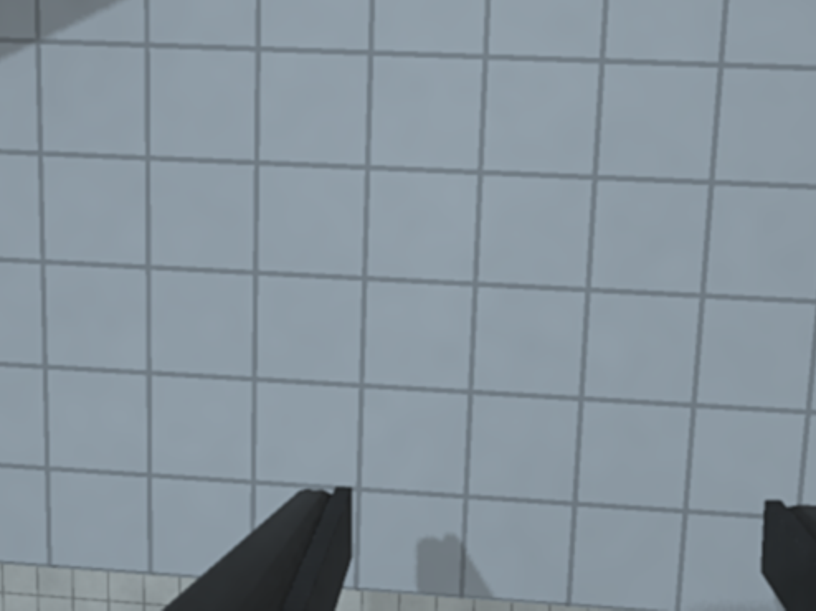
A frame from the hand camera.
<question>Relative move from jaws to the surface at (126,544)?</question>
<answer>left: 73 mm / down: 21 mm / forward: 29 mm</answer>
